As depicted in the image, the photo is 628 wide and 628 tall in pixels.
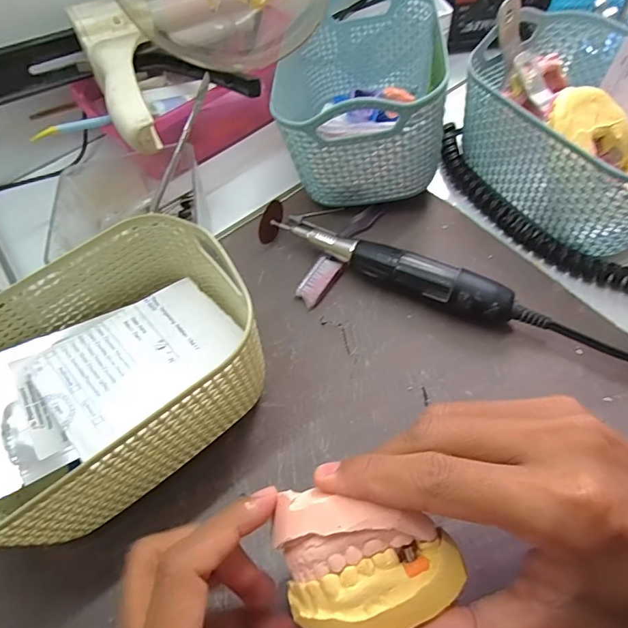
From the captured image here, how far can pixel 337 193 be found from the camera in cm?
32.8

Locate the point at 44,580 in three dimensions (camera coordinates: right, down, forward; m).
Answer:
(-0.144, 0.143, 0.243)

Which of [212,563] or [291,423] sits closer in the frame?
[212,563]

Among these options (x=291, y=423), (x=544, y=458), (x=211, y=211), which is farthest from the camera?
(x=211, y=211)

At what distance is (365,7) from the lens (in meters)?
0.367

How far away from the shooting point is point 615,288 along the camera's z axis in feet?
0.979

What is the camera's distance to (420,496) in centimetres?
14.9

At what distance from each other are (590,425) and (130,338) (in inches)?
9.08

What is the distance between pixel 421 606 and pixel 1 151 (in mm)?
467

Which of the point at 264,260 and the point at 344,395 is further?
the point at 264,260

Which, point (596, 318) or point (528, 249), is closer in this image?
point (596, 318)

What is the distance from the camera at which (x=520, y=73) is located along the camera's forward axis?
0.313 meters

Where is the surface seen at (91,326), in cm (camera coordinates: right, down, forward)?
(-13.2, 0.7, 26.7)

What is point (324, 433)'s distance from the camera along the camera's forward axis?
10.49 inches

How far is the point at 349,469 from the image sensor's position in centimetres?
16.7

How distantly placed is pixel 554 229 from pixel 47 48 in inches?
15.92

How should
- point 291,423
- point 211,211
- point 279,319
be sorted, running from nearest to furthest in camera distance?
point 291,423 < point 279,319 < point 211,211

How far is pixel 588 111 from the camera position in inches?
11.38

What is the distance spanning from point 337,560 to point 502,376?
0.161 metres

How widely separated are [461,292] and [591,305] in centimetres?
9.1

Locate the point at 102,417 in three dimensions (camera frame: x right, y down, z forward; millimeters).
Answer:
(-108, 53, 231)

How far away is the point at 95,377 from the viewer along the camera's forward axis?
243 mm

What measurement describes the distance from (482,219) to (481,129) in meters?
0.065
